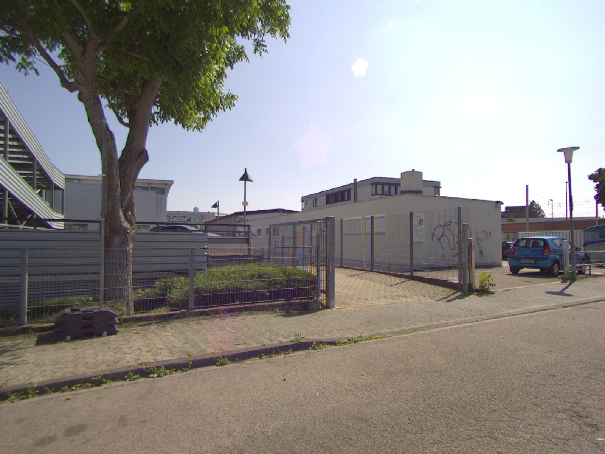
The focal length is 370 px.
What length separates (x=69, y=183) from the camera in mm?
44923

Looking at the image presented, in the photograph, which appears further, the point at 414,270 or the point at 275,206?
the point at 275,206

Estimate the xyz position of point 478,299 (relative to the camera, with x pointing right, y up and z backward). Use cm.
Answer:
(429, -169, -932)

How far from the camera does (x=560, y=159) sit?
13.6m

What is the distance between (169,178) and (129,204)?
54.1m

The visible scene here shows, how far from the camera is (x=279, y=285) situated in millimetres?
8020

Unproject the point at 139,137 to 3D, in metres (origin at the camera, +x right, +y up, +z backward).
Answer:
(-3.67, 1.95, -8.23)

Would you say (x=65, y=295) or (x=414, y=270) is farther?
(x=414, y=270)

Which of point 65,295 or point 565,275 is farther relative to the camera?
point 565,275

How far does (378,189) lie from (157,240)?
172ft

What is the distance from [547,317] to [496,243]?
1411 centimetres

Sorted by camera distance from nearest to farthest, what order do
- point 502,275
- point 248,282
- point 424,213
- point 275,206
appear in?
point 248,282
point 502,275
point 424,213
point 275,206

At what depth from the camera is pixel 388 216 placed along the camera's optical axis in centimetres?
1910

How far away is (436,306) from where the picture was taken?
8296 millimetres

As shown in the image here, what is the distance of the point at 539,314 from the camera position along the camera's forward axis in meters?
7.48

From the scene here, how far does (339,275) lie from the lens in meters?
13.1

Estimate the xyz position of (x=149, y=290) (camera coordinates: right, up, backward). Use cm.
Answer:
(-402, -161, -957)

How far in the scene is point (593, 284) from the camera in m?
11.9

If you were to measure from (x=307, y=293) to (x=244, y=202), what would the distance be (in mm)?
10418

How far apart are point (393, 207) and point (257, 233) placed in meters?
24.0

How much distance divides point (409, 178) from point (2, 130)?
18765mm

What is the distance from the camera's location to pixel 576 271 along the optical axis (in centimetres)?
1519

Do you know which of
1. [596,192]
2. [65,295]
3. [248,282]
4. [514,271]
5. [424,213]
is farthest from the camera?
[596,192]
